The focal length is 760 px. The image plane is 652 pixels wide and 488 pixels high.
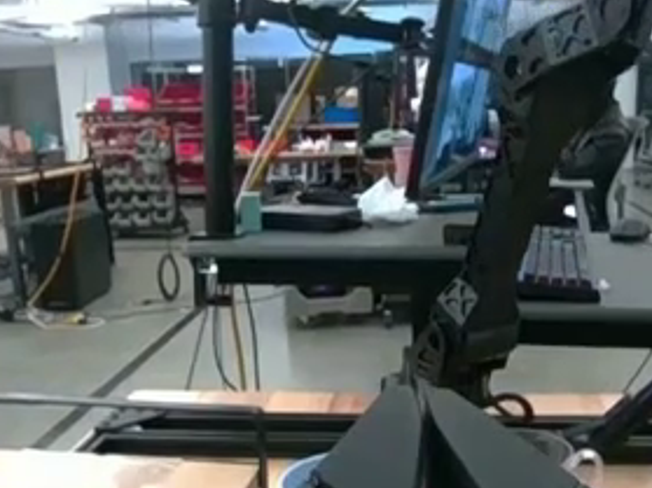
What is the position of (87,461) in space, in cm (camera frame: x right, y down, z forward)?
(-14.2, 13.0, 44.9)

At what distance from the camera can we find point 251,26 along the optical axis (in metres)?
1.168

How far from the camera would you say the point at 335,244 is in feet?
3.634

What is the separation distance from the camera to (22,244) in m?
4.248

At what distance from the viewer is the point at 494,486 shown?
72 millimetres

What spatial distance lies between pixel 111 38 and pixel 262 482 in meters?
4.993

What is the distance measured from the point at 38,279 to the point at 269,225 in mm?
3438

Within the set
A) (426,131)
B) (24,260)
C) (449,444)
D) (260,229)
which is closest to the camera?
(449,444)

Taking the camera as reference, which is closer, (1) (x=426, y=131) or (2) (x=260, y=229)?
(1) (x=426, y=131)

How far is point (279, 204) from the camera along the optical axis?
129.2 cm

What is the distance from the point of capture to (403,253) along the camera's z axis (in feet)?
3.425

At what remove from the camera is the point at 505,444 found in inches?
3.24

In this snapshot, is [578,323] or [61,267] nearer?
[578,323]

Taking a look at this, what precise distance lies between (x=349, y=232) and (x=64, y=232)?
350.8 cm

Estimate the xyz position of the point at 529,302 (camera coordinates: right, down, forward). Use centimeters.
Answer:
(27.6, 8.0, 101.7)

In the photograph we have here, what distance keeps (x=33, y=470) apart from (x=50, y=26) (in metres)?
5.032

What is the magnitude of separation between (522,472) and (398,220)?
1.174m

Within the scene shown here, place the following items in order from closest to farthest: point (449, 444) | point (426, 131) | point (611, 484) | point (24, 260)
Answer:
1. point (449, 444)
2. point (611, 484)
3. point (426, 131)
4. point (24, 260)

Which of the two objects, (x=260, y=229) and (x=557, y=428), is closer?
(x=557, y=428)

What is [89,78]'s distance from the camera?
507.6 centimetres

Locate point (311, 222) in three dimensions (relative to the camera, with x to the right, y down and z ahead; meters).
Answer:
(-0.021, -0.032, 1.208)

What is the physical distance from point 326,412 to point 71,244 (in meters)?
3.838

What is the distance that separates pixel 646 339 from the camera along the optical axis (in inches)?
38.68
